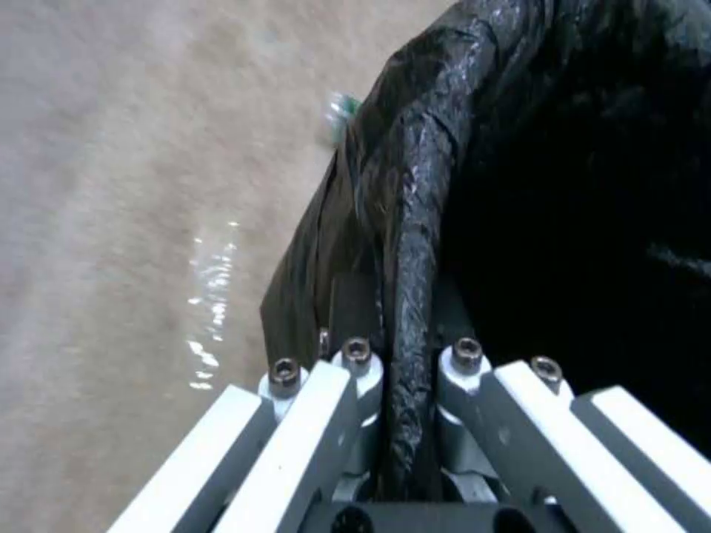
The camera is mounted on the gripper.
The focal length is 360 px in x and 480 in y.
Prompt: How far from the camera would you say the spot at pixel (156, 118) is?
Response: 48.5 centimeters or so.

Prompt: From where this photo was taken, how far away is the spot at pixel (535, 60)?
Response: Looks like 14.7 centimeters.

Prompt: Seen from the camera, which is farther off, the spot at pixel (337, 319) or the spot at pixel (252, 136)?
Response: That would be the spot at pixel (252, 136).

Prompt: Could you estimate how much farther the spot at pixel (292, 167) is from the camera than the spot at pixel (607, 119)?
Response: It's 37.1 centimeters farther away.

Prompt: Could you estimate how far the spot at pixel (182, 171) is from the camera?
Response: I'd say 46.6 centimeters.

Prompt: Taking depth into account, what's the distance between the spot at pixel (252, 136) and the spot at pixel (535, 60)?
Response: Roughly 46.1 centimeters in a straight line.

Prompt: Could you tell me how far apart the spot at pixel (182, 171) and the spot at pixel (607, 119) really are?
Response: I'd say 45.4 centimeters.

